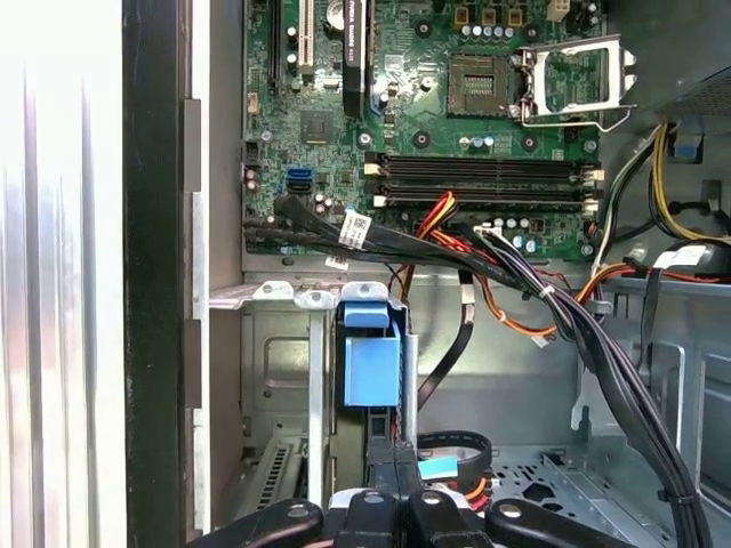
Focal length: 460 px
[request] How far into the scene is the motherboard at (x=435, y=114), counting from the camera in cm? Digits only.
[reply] 30.8
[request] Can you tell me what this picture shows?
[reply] It shows the inside of an open desktop computer case, with a circuit board, bundles of cables and metal brackets, and a gripper at the bottom edge.
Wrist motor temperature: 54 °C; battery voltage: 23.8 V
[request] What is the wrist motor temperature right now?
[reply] 54 °C
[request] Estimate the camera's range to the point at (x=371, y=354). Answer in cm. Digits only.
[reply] 17.2
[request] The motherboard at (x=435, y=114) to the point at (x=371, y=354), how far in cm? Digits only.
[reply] 20.1
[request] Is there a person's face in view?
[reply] No, there's no face in view.
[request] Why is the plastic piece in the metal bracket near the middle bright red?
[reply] It isn't red; the plastic piece there is blue.
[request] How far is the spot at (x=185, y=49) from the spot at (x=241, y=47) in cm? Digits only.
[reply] 16.9
